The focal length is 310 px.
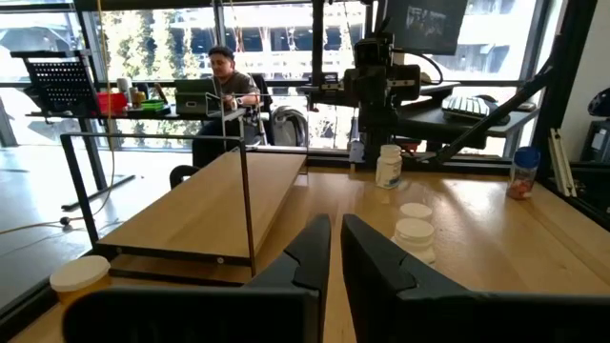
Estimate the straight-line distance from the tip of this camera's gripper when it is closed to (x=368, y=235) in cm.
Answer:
2.7

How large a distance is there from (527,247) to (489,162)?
0.357 metres

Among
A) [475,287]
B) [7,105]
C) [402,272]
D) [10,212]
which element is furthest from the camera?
[7,105]

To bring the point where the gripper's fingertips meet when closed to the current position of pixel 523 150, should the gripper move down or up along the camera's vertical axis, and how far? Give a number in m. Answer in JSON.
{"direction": "up", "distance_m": 0.063}

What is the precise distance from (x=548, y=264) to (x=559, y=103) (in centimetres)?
38.4

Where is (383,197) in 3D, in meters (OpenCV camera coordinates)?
(0.142, 0.043, 0.574)

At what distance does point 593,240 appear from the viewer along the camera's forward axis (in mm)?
448

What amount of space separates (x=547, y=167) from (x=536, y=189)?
0.186 feet

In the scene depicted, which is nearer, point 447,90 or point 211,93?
point 447,90

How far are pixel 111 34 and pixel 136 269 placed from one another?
324.9 centimetres

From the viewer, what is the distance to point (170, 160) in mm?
2917

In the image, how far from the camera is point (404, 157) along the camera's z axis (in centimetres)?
76.3

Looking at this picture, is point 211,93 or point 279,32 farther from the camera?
point 279,32

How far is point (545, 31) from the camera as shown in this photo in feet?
8.252

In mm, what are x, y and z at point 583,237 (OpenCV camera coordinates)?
(413, 95, 456)

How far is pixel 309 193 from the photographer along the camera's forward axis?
0.592 m

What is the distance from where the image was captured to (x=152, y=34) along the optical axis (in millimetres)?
2814

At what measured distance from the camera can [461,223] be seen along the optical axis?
0.487 meters

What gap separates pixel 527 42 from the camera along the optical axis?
8.503 ft

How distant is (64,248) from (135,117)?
793mm

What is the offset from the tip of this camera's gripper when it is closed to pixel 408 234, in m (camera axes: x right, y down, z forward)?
(0.096, 0.045, 0.214)

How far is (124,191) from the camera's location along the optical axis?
222.9 cm

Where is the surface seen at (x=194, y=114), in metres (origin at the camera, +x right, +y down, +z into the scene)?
(-0.631, -0.335, 1.729)

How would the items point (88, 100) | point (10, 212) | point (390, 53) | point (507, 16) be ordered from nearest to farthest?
point (390, 53) → point (88, 100) → point (10, 212) → point (507, 16)

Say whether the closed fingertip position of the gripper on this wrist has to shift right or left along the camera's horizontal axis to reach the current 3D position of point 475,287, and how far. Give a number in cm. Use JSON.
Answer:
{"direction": "right", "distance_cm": 18.2}

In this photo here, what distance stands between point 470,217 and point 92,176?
100.64 inches
